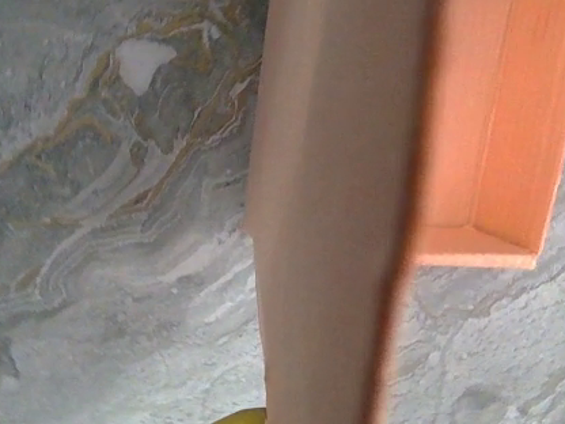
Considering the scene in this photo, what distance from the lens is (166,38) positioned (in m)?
0.199

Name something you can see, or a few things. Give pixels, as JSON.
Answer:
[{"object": "box", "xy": [345, 254]}]

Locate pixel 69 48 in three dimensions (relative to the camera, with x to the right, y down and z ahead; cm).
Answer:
(-7.7, -5.9, 19.3)

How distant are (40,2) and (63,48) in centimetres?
1.7

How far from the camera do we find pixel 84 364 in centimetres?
21.5

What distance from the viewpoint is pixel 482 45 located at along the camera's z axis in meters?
0.217

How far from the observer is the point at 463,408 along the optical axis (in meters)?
0.254

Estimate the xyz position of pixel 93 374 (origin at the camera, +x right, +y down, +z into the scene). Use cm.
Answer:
(-7.9, 6.8, 21.6)

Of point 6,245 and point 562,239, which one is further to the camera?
point 562,239

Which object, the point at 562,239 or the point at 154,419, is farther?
the point at 562,239

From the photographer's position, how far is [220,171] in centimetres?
21.1

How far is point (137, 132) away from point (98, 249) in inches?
1.91

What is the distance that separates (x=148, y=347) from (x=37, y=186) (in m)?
0.078

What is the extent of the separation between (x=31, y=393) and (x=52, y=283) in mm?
49

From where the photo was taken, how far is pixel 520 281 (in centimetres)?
24.6

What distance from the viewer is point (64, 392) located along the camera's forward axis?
0.706ft

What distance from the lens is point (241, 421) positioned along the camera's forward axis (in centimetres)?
8.2
